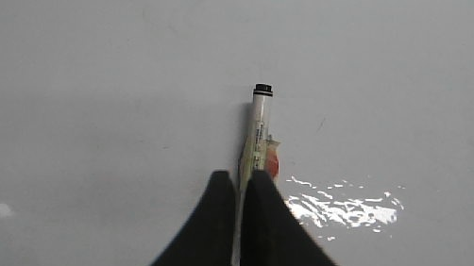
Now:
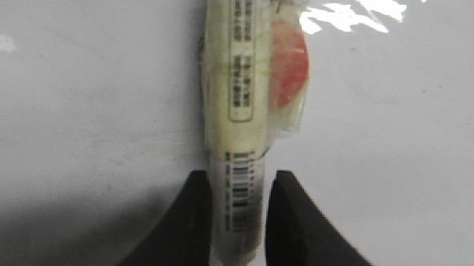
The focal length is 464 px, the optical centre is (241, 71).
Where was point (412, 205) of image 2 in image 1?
[318, 234]
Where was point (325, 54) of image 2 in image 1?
[285, 165]
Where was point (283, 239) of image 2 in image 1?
on the gripper
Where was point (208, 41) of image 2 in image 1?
[246, 150]
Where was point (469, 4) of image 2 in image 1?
[337, 152]
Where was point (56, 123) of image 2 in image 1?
[184, 181]
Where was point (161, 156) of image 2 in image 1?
hidden
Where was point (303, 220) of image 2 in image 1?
on the gripper
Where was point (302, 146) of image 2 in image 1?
hidden
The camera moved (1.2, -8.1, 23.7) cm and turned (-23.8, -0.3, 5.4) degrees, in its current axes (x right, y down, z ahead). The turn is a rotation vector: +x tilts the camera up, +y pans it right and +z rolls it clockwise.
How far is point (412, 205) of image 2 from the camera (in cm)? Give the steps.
In image 1: (318, 234)
Lens distortion: small
Corrected for the turn = (318, 234) rotated by (23.8, 0.3, -5.4) degrees = (322, 28)
Parallax in y = 28 - 205 = -177 px
Pixels from centre = 28 - 71 = -43 px
Depth = (focal length * move down - pixels from centre * move ahead) / parallax = (464 * (-8.1) - (-43) * 23.7) / (-177) = (-3758.4 - (-1019.1)) / (-177) = -2739.3 / (-177) = 15.5 cm
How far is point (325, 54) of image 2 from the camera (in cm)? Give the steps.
In image 1: (285, 165)
Lens distortion: small
Corrected for the turn = (285, 165) rotated by (23.8, 0.3, -5.4) degrees = (287, -35)
Parallax in y = -35 - 54 = -89 px
Pixels from centre = -35 - 71 = -106 px
Depth = (focal length * move down - pixels from centre * move ahead) / parallax = (464 * (-8.1) - (-106) * 23.7) / (-89) = (-3758.4 - (-2512.2)) / (-89) = -1246.2 / (-89) = 14.0 cm
